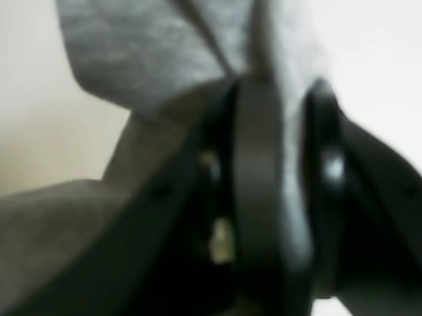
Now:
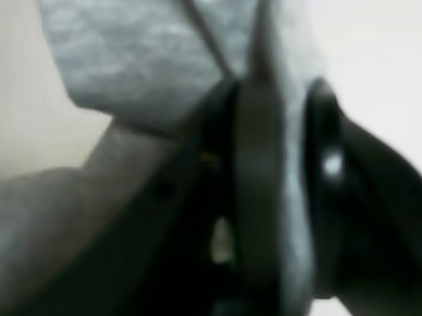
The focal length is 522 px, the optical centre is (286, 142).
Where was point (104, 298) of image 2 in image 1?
on the gripper
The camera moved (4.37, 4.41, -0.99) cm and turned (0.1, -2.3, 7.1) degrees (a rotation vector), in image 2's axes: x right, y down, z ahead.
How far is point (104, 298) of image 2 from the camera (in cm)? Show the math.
Match in image 1: it moves with the camera, so can't triangulate
Depth ≈ 6.1 cm
